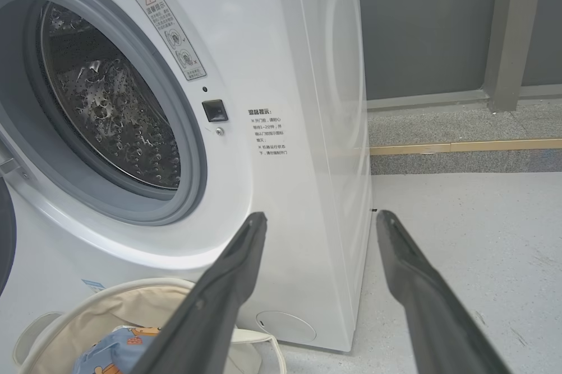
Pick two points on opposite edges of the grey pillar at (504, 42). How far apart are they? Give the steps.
Physical span ≈ 11.9 cm
Edges: (490, 41), (528, 46)
Span in the image = √((528 - 490)² + (46 - 41)²) = 38 px
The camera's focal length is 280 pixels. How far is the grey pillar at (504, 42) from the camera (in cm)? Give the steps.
Depth = focal length × physical span / span in the image = 280 × 11.9 / 38 = 87.7 cm
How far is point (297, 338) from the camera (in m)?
0.500
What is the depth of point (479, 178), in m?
0.900
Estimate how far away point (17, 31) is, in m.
0.332
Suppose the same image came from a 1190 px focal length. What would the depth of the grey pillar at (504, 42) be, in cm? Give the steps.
Depth = focal length × physical span / span in the image = 1190 × 11.9 / 38 = 372.7 cm
